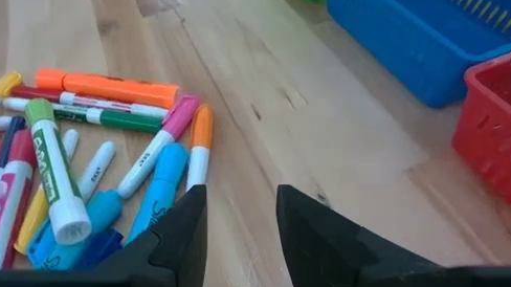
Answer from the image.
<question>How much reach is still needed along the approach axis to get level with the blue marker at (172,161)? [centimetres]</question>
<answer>around 9.3 centimetres</answer>
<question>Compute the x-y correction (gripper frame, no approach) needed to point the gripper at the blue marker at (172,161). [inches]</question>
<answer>1.3 inches left / 1.2 inches down</answer>
